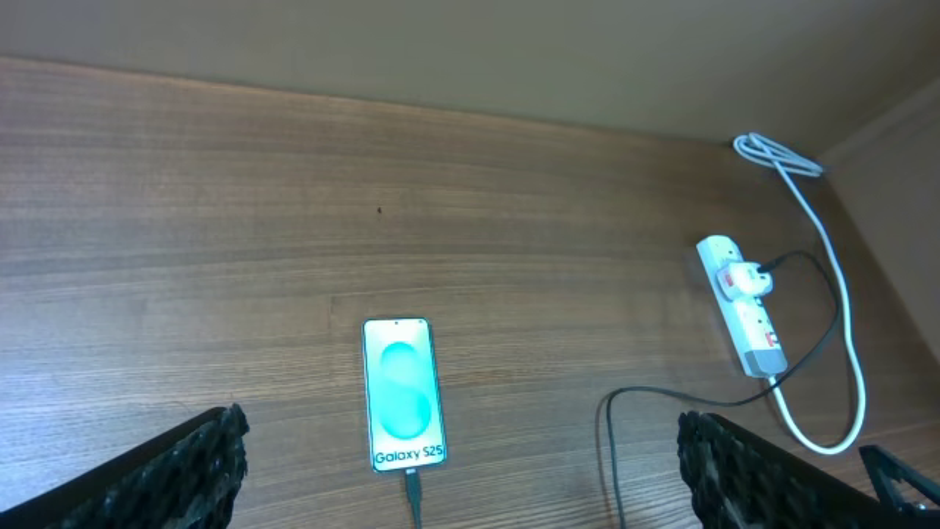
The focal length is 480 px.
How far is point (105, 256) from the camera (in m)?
0.44
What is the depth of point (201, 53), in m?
0.53
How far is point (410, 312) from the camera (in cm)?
51.1
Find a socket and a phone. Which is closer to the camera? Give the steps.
Socket: pixel (749, 324), depth ≈ 63.4 cm
Phone: pixel (403, 396), depth ≈ 46.1 cm
Comparison: 46.1 < 63.4
Closer: phone
